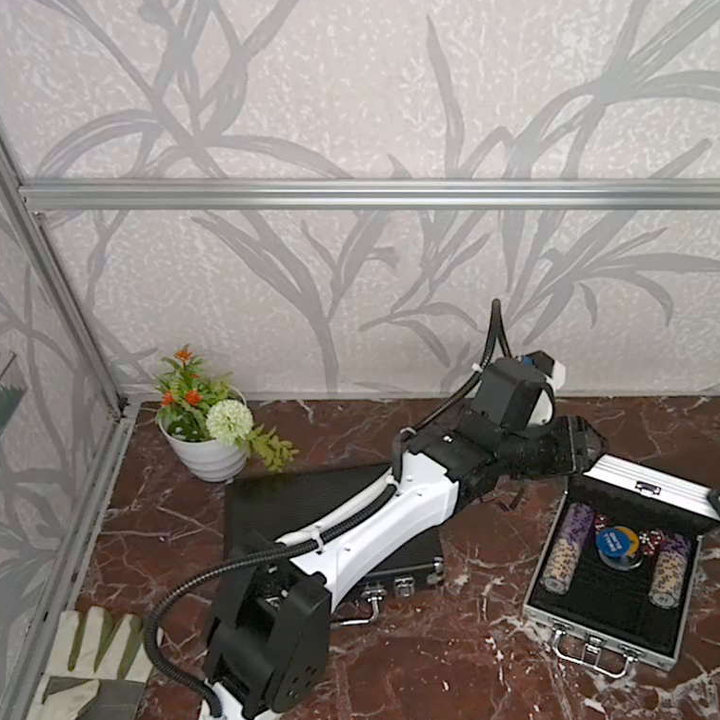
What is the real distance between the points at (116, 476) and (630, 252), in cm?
88.2
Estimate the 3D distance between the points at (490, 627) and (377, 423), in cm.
41.5
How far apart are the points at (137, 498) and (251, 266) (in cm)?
40.4
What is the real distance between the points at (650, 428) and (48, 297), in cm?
98.1
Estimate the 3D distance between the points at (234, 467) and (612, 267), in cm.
66.0
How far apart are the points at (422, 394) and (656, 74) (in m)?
0.603
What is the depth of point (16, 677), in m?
0.963
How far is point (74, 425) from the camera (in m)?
1.155
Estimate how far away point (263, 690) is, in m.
0.552
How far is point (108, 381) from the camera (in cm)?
121.1
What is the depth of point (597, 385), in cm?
126.5
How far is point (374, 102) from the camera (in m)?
0.889
